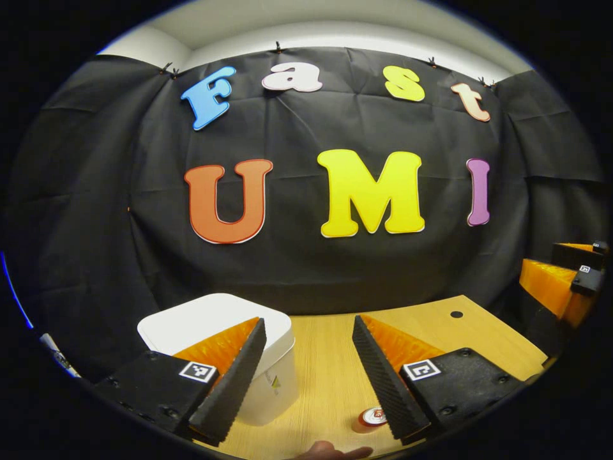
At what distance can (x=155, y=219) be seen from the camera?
1.948 ft

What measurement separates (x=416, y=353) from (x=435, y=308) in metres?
0.74

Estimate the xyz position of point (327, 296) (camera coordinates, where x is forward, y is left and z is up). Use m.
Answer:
(0.641, -0.068, -0.248)

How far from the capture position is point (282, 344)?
227 mm

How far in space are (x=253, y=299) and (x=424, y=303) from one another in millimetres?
645

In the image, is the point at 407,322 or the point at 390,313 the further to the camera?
the point at 390,313

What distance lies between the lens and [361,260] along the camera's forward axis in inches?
24.06

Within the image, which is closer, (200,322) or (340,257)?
(200,322)

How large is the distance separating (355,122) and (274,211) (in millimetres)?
429

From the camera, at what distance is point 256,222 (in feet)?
2.00

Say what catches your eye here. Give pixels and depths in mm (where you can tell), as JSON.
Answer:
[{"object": "light wooden desktop", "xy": [321, 377], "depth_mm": 375}, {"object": "red pop can", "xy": [371, 418]}, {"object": "white plastic garbage bin", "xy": [212, 322], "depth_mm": 248}]

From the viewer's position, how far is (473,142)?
509 mm

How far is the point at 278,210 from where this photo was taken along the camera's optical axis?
60.9 cm

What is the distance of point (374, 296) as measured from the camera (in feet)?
2.11

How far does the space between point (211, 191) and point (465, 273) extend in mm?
1011

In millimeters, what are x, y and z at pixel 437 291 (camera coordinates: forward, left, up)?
(637, -504, -264)

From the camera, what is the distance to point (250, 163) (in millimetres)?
608
